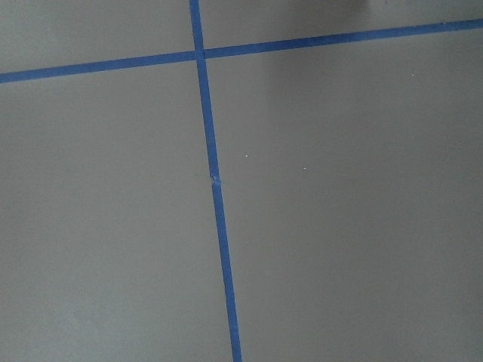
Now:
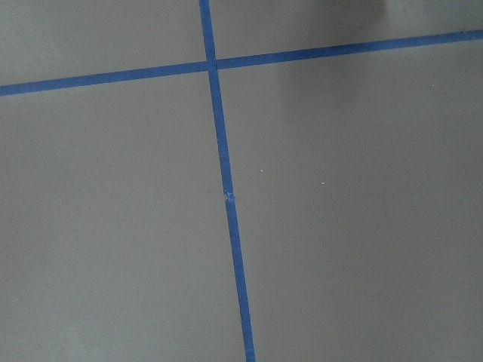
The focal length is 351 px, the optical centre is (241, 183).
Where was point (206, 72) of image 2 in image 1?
[194, 61]
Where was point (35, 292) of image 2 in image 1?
[34, 267]
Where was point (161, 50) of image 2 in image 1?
[152, 40]
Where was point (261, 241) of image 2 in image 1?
[245, 223]
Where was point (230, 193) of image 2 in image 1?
[216, 177]
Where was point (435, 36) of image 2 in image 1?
[415, 27]
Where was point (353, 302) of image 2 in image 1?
[333, 281]
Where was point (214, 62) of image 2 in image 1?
[202, 51]
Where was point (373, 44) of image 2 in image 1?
[355, 35]
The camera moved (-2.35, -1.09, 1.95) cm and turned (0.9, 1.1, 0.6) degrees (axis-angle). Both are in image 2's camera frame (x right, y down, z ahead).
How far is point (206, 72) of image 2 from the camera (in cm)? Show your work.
Same point in image 1: (194, 61)
Lens distortion: small
Corrected for the turn = (194, 61) rotated by (-0.9, -1.1, -0.6) degrees = (186, 67)
Shift in x = 186 − 206 = -20 px
Pixels from centre = 186 − 241 = -55 px
Depth = (focal length × move right − pixels from centre × move ahead) / shift = (351 × (-2.35) − (-55) × 1.95) / (-20) = (-824.85 − (-107.25)) / (-20) = -717.6 / (-20) = 35.9 cm
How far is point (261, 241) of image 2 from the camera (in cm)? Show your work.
Same point in image 1: (245, 223)
Lens distortion: small
Corrected for the turn = (245, 223) rotated by (-0.9, -1.1, -0.6) degrees = (239, 229)
Shift in x = 239 − 261 = -22 px
Pixels from centre = 239 − 241 = -2 px
Depth = (focal length × move right − pixels from centre × move ahead) / shift = (351 × (-2.35) − (-2) × 1.95) / (-22) = (-824.85 − (-3.9)) / (-22) = -820.95 / (-22) = 37.3 cm
